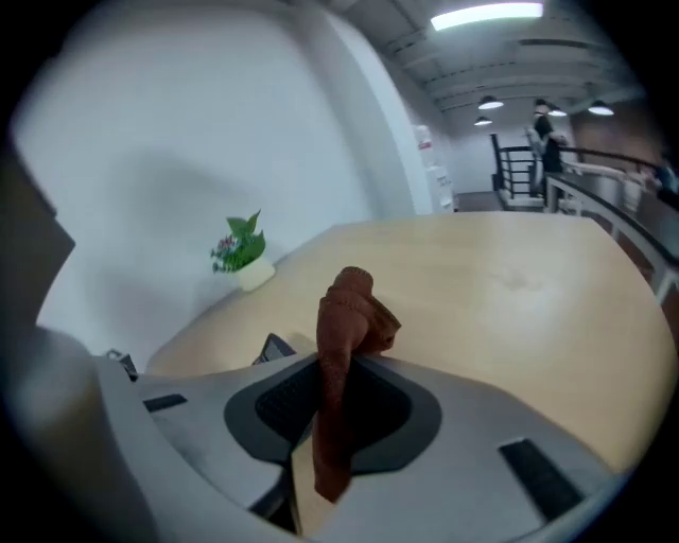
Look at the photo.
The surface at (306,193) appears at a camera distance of 72.4 centimeters.
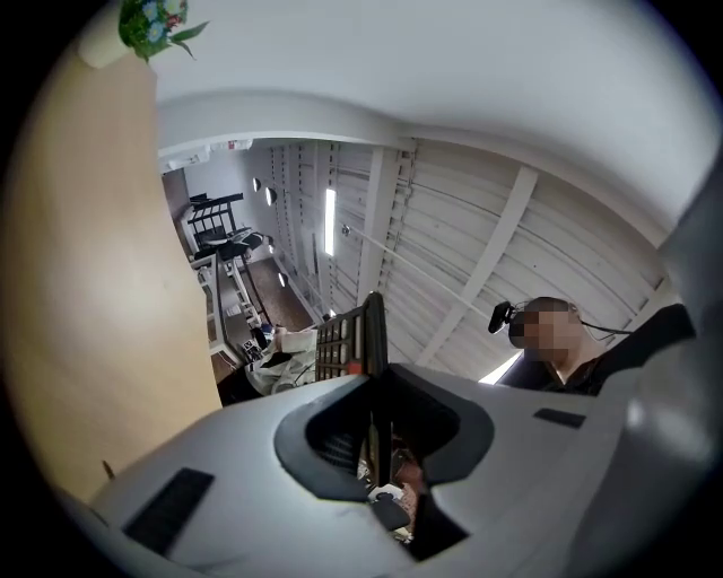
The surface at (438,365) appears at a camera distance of 295.3 centimeters.
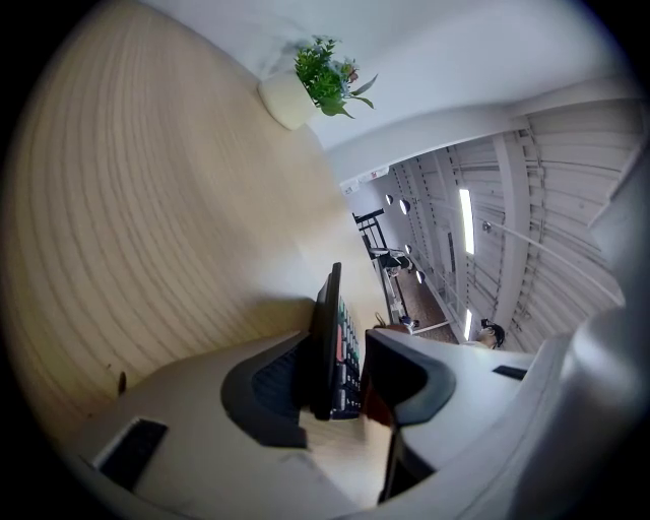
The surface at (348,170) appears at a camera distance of 116.9 centimeters.
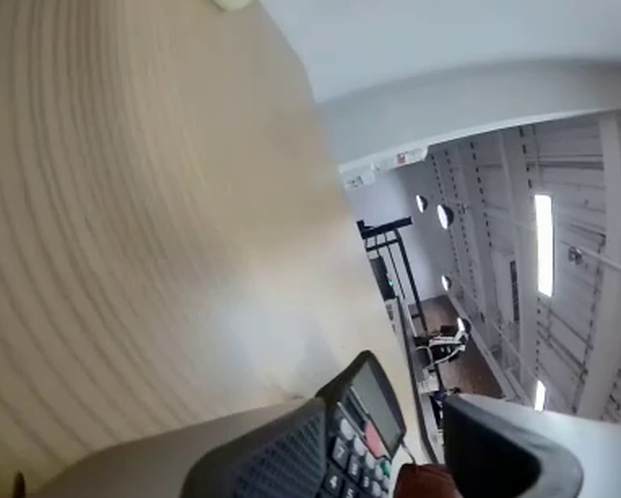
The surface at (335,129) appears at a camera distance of 111.2 centimeters.
